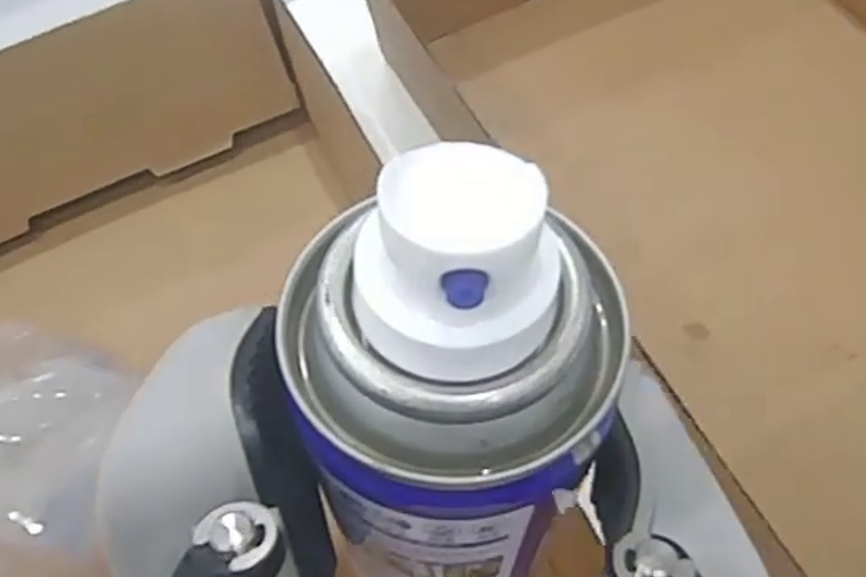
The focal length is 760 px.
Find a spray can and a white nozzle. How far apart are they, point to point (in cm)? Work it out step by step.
Spray can: pixel (452, 333), depth ≈ 8.8 cm
White nozzle: pixel (452, 263), depth ≈ 8.3 cm
Difference in the image plane ≈ 0.7 cm
Depth difference = 8.8 − 8.3 = 0.5 cm
Total distance = √(difference in the image plane² + depth difference²) = √(0.7² + 0.5²) = 0.9 cm
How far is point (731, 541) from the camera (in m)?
0.099
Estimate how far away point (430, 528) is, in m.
0.106
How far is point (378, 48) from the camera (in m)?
0.367
